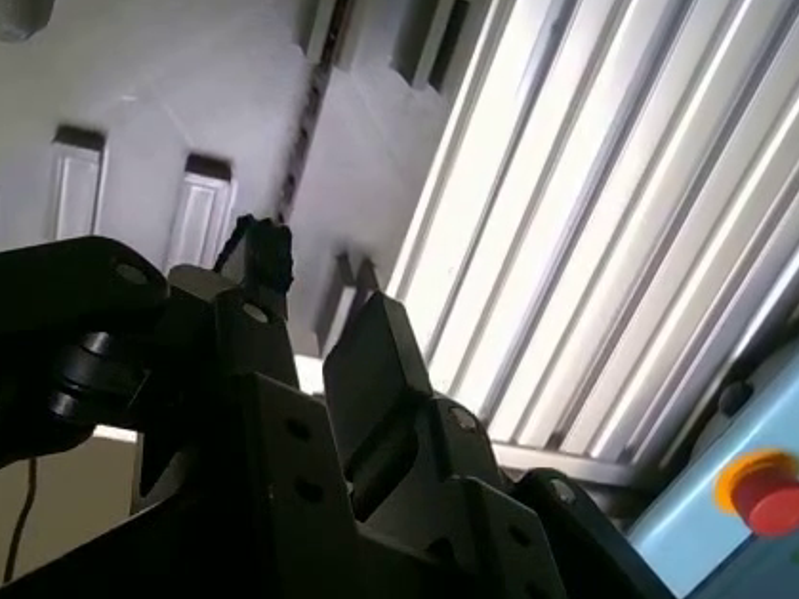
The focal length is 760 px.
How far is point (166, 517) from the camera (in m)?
0.080
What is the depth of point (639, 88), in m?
0.279
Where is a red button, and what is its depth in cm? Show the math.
Pixel: (773, 500)
Opposite edges: (751, 472), (796, 529)
Span in pixels = √((796 - 751)² + (529 - 472)²) = 73 px
Physical span ≈ 3.1 cm
Depth = focal length × physical span / span in pixels = 760 × 3.1 / 73 = 32.3 cm
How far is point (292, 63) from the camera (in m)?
0.261
